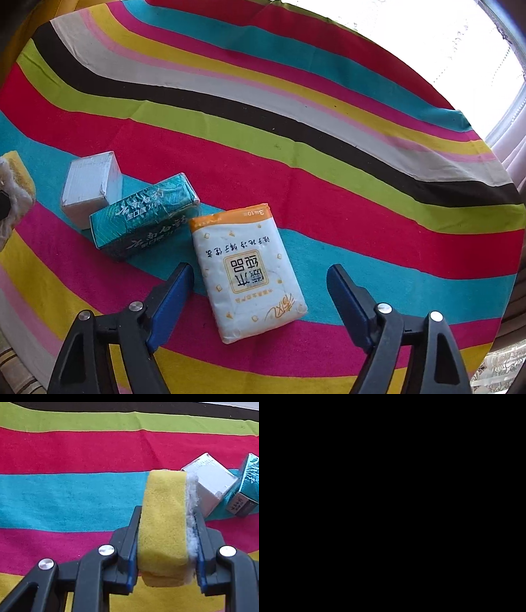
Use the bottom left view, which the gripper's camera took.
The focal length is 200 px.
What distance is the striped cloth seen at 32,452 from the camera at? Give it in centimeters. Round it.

About 21 cm.

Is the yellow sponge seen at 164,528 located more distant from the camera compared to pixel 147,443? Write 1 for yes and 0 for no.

0

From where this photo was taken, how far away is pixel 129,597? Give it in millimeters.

About 153 mm.

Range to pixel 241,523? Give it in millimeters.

About 188 mm.

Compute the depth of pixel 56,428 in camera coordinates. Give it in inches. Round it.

About 9 in.

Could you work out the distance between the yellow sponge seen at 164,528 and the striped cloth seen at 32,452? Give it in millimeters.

About 188 mm.

